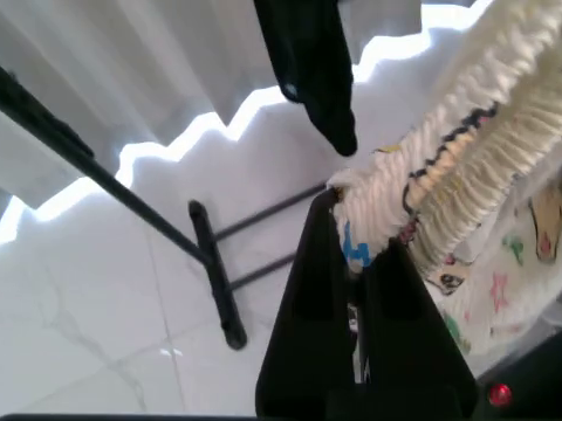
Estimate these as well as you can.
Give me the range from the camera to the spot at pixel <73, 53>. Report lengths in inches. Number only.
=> 34.6
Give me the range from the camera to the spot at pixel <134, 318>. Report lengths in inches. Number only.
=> 34.9
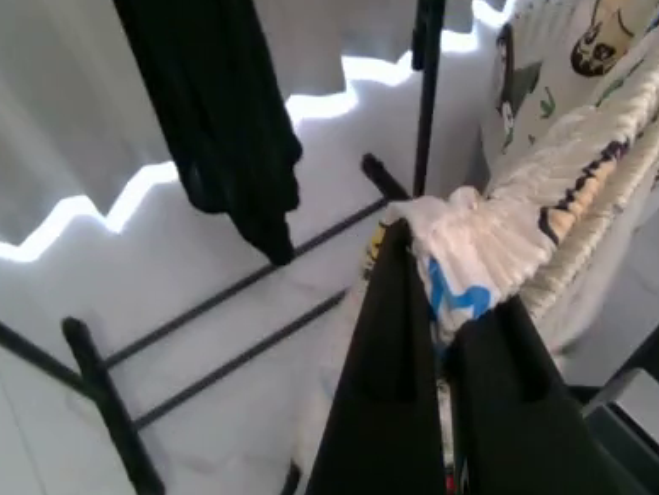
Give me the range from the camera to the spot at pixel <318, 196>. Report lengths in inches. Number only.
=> 48.3
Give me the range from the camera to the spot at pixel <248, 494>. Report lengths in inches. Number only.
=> 36.7
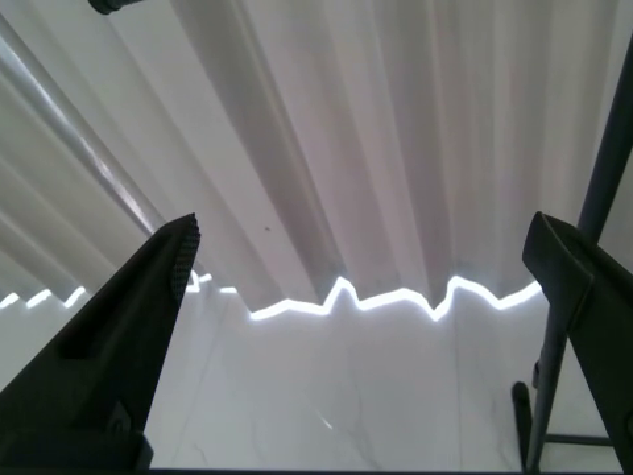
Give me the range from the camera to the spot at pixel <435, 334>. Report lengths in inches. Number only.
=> 45.9
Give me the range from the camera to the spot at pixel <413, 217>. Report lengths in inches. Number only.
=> 40.0
